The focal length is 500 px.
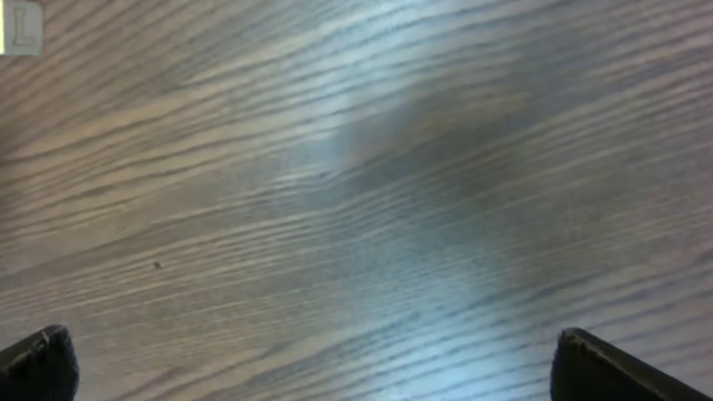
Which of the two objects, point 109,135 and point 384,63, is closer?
point 384,63

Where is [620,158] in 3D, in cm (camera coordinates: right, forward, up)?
(12.6, 24.9, 2.1)

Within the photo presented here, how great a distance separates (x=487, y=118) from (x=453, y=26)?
4.8 centimetres

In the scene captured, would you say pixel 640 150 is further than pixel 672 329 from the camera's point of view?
No

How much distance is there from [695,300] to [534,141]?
0.112 meters

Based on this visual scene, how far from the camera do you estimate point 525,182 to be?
25.7cm

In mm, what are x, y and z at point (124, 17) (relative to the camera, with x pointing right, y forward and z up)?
(-129, 260, 102)

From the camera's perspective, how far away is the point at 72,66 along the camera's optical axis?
0.271m

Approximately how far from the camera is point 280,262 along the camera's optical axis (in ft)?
0.940

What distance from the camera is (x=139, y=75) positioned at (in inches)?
10.53

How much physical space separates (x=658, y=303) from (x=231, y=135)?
9.33 inches

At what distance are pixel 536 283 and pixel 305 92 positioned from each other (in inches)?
6.18

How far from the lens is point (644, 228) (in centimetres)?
25.6

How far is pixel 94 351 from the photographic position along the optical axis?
0.323 metres

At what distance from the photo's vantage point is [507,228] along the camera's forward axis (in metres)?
0.265

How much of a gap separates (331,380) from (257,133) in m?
0.153

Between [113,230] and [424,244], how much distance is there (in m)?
0.187

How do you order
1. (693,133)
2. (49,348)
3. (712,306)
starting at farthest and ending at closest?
1. (712,306)
2. (693,133)
3. (49,348)

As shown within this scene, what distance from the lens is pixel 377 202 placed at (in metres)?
0.270

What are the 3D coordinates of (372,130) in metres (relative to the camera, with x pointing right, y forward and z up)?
(0.008, 0.260, 0.037)

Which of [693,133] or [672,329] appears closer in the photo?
[693,133]

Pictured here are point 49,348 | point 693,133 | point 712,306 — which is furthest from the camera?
point 712,306

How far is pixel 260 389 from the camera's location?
31.2 centimetres
